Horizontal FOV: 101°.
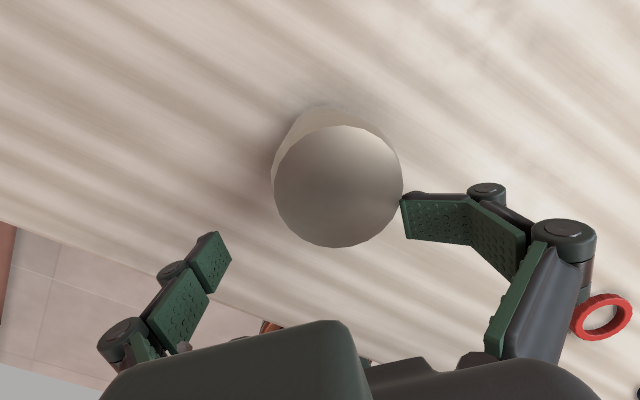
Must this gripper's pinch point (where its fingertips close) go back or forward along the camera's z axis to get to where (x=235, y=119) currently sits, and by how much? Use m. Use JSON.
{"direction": "forward", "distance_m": 0.092}

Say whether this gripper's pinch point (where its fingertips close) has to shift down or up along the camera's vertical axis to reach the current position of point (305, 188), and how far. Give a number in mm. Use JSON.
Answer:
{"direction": "up", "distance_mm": 20}

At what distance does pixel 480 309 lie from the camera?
0.366m

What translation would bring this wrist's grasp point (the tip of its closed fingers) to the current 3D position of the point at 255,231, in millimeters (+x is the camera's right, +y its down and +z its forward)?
(-74, 23, 138)

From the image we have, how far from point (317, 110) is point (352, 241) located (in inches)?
4.09

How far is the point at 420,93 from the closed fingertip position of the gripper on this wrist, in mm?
179

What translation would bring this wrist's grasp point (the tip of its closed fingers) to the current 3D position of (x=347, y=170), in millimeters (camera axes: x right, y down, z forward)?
(15, -29, -39)

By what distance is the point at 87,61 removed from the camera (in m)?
0.241

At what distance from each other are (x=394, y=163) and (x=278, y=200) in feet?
0.205

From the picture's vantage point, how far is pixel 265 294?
0.343 meters

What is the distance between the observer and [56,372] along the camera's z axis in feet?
4.816

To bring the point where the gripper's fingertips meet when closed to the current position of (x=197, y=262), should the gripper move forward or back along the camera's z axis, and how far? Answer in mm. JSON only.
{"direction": "back", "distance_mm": 26}

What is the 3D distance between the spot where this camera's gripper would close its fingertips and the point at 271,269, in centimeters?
18.4

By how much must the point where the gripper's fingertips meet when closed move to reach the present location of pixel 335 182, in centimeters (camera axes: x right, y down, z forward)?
(0.9, -2.3, -3.8)

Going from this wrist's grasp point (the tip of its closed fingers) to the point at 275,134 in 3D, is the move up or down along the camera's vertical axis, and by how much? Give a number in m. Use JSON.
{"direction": "up", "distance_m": 0.081}

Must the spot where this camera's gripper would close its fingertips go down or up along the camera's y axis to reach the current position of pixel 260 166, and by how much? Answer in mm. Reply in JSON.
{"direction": "up", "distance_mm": 50}

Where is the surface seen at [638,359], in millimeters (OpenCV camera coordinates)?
(498, 250, 415)

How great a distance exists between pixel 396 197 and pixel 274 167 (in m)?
0.067

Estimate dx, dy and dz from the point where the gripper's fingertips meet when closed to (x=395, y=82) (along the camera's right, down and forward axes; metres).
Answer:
(0.074, -0.128, 0.084)

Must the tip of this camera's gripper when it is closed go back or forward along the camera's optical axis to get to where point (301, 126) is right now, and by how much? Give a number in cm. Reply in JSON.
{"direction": "back", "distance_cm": 3.2}
